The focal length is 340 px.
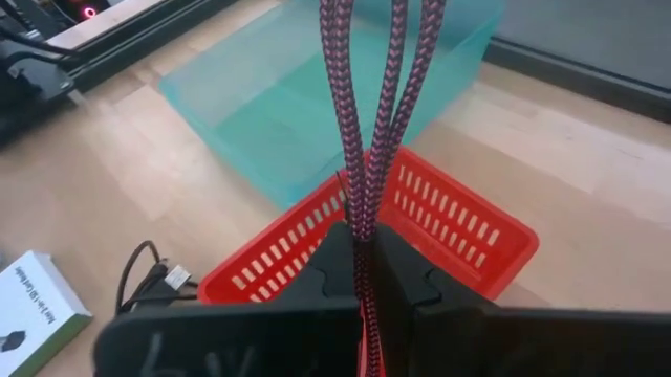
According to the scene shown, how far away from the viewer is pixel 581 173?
257 mm

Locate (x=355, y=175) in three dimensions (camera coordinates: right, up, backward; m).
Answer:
(0.006, 0.004, -0.095)

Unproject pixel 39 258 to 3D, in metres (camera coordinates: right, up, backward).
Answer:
(-0.234, -0.054, -0.266)

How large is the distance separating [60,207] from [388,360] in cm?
35.8

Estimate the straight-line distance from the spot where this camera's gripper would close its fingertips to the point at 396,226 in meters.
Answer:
0.142

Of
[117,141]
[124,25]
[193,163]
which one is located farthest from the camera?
[124,25]

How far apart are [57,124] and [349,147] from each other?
0.444 m

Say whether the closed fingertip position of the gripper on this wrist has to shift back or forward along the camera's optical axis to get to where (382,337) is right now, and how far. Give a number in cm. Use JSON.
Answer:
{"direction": "back", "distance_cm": 2.8}

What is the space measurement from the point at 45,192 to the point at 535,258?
16.94 inches

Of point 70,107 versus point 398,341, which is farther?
point 70,107

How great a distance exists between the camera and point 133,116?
376 mm

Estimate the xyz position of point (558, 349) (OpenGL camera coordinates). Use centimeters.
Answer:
(2.5, -1.8, -3.7)

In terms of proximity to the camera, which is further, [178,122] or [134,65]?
[134,65]

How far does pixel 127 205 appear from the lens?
303 mm

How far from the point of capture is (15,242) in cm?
29.7

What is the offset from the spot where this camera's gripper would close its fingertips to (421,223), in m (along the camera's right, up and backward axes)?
(0.051, -0.005, -0.129)

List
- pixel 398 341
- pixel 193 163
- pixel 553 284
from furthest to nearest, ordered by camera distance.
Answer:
pixel 193 163
pixel 553 284
pixel 398 341

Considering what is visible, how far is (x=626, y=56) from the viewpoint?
1.059 ft

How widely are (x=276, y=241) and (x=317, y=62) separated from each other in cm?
25.1

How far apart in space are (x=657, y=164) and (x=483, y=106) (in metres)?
0.134

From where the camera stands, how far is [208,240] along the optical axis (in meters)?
0.270

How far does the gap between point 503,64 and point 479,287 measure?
9.20 inches

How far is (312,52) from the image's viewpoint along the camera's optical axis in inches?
15.45

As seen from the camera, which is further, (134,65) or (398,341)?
(134,65)

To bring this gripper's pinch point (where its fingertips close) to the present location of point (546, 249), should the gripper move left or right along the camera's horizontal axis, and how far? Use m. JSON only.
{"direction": "right", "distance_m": 0.133}

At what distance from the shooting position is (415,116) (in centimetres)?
27.7

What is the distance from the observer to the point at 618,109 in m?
0.287
